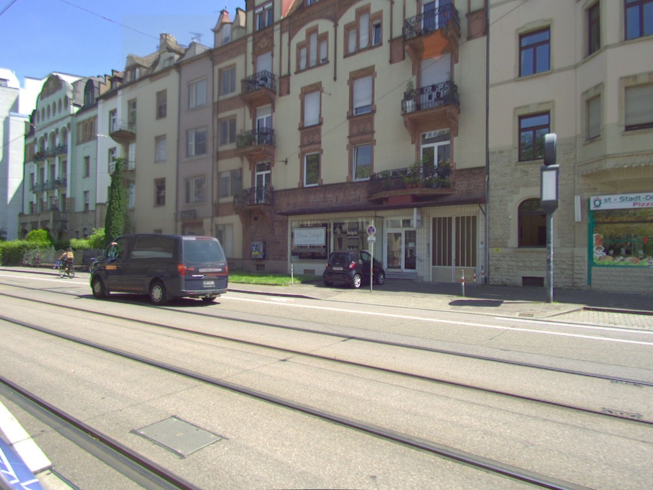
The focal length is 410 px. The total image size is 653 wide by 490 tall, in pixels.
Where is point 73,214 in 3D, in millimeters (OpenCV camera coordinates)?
(-26340, -3112, 41945)

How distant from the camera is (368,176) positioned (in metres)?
21.3

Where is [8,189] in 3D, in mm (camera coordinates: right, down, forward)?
(-43423, -7344, 54886)

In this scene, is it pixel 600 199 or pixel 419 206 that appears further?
pixel 419 206

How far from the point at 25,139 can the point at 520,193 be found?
191 ft

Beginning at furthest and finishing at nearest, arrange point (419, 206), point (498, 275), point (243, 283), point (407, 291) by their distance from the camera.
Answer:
1. point (419, 206)
2. point (498, 275)
3. point (407, 291)
4. point (243, 283)

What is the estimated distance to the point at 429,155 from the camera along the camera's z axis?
20.7 m

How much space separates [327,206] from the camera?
21.8 meters

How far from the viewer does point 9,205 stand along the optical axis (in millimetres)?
54903

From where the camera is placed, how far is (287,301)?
11.5m

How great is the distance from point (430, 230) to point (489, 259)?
306 cm

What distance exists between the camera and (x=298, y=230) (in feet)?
78.7

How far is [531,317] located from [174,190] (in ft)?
83.8

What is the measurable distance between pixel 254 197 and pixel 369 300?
15.7 meters

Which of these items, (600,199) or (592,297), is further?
(600,199)

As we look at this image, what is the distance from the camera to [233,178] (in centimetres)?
2753

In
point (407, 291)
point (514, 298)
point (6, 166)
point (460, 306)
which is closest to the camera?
point (460, 306)

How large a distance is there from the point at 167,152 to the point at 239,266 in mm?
22627

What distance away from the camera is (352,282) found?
1735 cm

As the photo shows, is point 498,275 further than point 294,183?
No

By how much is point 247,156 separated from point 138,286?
16.5 meters

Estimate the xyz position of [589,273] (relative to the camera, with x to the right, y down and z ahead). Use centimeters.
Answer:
(988, 105, 1550)

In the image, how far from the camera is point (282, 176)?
2491 centimetres
